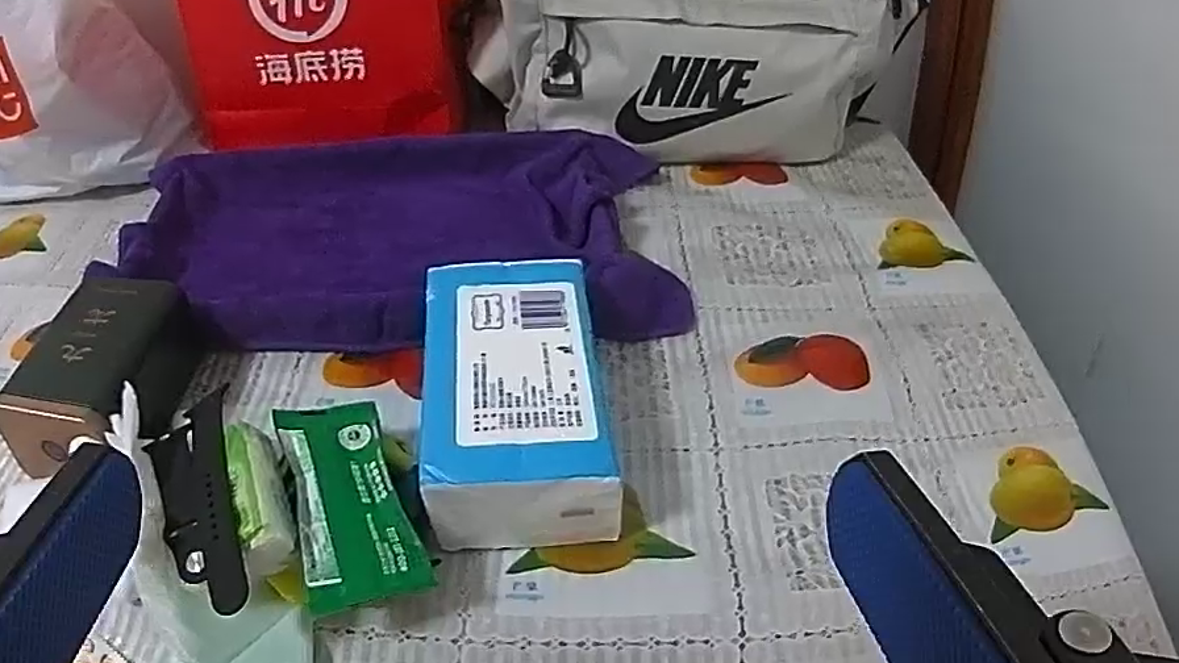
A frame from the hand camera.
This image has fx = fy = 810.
Q1. i need the depth for the blue tissue pack @ [519, 399]
Tell me briefly.
A1. I'd estimate 37.6 centimeters.

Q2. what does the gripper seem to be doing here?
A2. It's open over a cluttered table, maybe about to pick something up, but the exact task isn't clear.

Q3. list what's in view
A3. A Nike bag, a red paper bag, a white plastic bag, a purple towel, a blue and white box, a dark box, a green packet, a black watch strap and some other small items on a fruit-print tablecloth.

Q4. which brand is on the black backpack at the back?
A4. Nike, but the bag is off-white

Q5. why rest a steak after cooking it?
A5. Resting lets the juices settle, so less runs out when you cut it.

Q6. How much is the width of the blue tissue pack @ [519, 399]? Tell me briefly.
A6. Something like 8.8 centimeters.

Q7. How far would I have to move to get from the object @ [240, 642] to the blue tissue pack @ [519, 399] in a straight line? Tell me briefly.
A7. Straight line: 17.5 centimeters.

